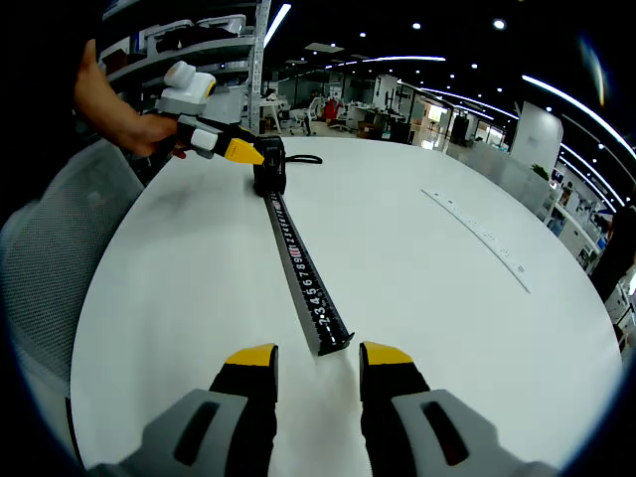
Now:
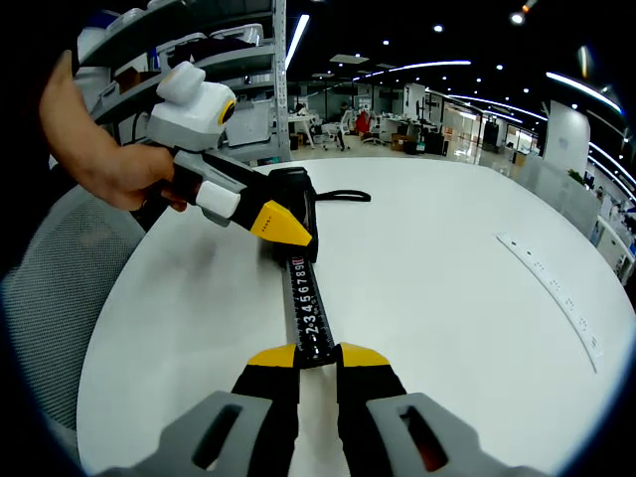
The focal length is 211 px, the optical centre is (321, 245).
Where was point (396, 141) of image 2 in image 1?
[361, 129]
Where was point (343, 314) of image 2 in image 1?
[298, 217]
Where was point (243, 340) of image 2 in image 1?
[235, 231]
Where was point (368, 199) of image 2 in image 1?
[320, 161]
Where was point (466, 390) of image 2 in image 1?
[384, 261]
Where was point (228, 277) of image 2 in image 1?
[221, 203]
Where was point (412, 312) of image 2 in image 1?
[344, 219]
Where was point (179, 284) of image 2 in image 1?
[184, 210]
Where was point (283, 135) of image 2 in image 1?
[254, 118]
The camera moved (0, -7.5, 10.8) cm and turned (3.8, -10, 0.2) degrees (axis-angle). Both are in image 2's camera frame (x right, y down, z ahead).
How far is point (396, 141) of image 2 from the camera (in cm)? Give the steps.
Same point in image 1: (361, 129)
Lens distortion: too large to triangulate
Depth by eye ≈ 425.7 cm
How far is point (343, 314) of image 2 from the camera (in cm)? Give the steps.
Same point in image 1: (298, 217)
Lens distortion: small
With the camera's turn undone = (298, 217) rotated by (-3.8, 10, -0.2) degrees = (335, 231)
Shift in y = 231 - 314 = -83 px
Pixels from centre = 231 - 245 = -14 px
Depth = (focal length * move down - pixels from centre * move ahead) / shift = (211 * (-7.5) - (-14) * 10.8) / (-83) = (-1582.5 - (-151.2)) / (-83) = -1431.3 / (-83) = 17.2 cm
